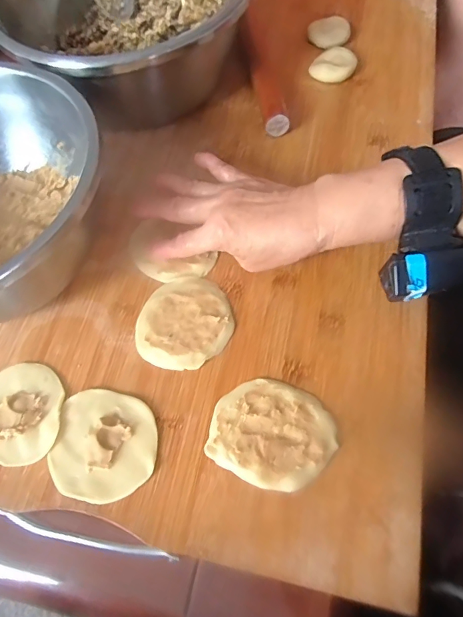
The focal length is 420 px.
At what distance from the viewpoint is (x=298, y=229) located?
314mm

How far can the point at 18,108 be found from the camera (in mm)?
384

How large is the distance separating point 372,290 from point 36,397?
0.924 feet

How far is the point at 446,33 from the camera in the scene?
0.592 meters

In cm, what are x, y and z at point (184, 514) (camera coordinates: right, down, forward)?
(-3.2, 14.2, 28.1)

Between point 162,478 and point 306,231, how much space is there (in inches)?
8.08

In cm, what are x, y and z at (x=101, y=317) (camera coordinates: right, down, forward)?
(-11.0, 0.9, 35.7)

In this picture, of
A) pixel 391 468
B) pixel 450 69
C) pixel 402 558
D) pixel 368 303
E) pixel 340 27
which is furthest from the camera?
pixel 450 69

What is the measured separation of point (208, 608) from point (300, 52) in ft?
1.789

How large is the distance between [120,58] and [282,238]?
0.203 m

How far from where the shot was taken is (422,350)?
1.083 feet

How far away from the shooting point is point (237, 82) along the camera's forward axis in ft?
1.551

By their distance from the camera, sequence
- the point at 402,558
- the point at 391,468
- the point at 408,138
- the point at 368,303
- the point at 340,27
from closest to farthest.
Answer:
the point at 402,558 → the point at 391,468 → the point at 368,303 → the point at 408,138 → the point at 340,27

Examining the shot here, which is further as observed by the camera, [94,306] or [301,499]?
[94,306]

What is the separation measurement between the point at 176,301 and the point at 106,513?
0.552ft

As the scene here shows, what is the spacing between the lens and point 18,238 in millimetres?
374

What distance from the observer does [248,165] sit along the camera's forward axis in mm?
427

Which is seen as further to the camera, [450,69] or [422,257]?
[450,69]

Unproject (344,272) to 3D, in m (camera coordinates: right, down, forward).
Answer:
(0.095, -0.029, 0.361)

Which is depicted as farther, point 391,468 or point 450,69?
point 450,69

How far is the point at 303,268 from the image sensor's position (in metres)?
0.364

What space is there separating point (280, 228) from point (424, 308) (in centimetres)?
13.4

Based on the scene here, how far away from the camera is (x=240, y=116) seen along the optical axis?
1.498 feet
